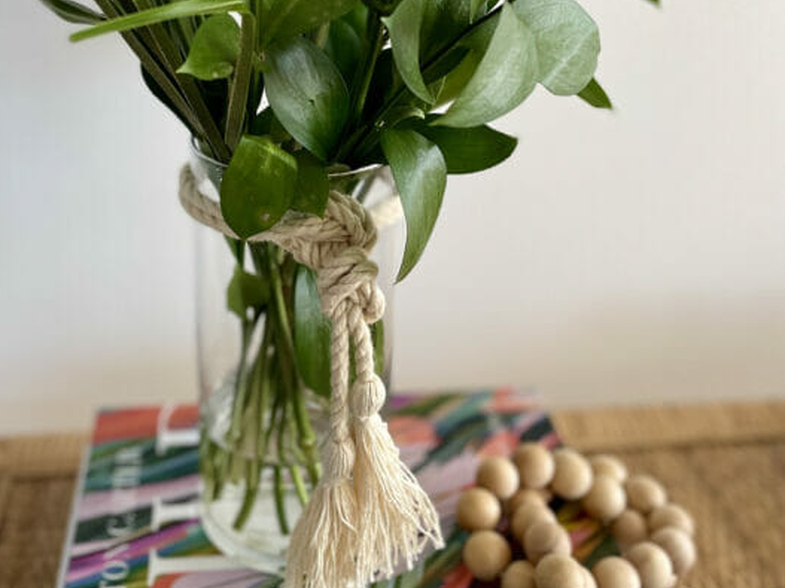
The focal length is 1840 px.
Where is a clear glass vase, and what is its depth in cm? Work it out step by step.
Location: (271, 372)
Endpoints: (239, 560), (331, 176)
Apparent size = √((331 − 239)² + (560 − 176)²) = 395 px
Physical size ≈ 20.8 cm
Depth = focal length × physical size / apparent size = 1840 × 20.8 / 395 = 96.9 cm
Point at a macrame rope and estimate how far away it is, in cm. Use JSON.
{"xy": [355, 442], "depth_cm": 87.8}
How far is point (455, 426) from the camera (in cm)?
111.8
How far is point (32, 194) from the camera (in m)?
1.150
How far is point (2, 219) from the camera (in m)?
1.156
